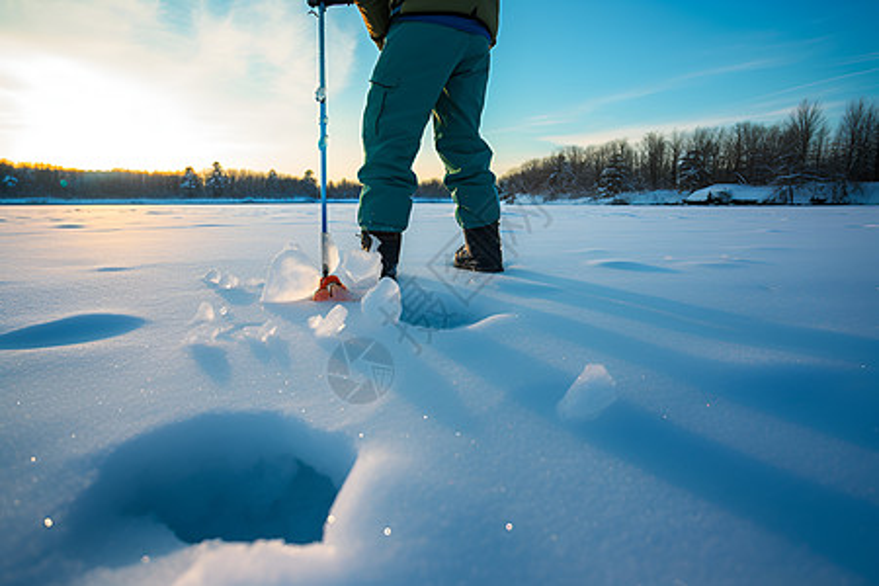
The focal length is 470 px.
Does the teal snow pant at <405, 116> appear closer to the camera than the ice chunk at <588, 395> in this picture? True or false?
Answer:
false
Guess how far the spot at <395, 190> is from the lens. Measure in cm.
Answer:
207.8
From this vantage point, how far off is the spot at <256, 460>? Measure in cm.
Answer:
79.8
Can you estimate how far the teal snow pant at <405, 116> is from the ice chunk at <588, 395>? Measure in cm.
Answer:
156.5
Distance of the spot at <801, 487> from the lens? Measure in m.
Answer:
0.684
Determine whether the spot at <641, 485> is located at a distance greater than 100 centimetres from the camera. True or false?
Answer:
false
